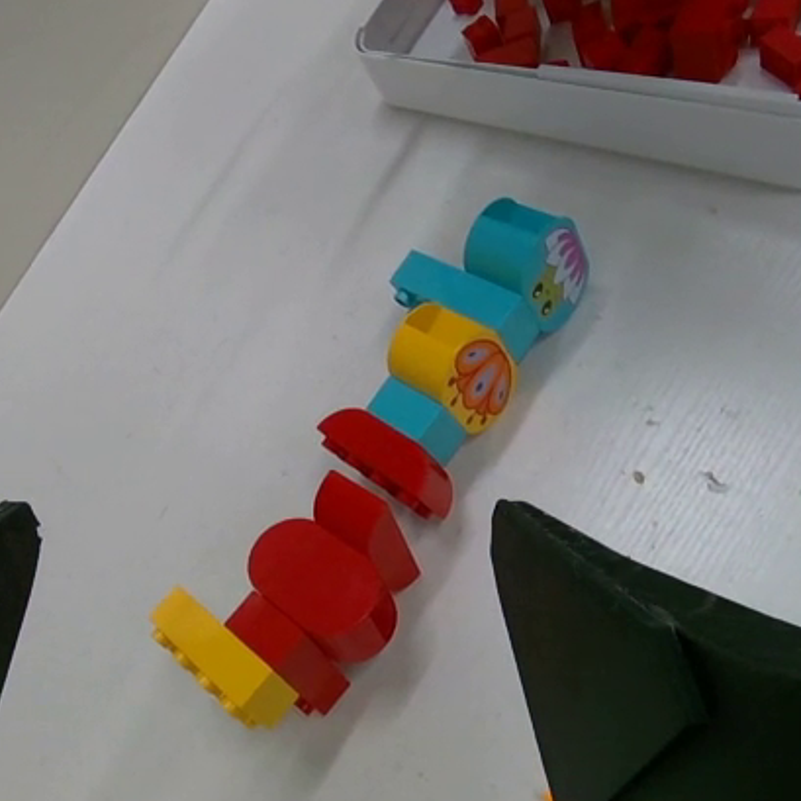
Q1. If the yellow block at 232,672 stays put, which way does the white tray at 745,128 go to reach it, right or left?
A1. Left

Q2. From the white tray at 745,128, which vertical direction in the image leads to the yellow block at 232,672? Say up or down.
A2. Down

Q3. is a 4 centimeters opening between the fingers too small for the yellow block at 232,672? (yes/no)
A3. No

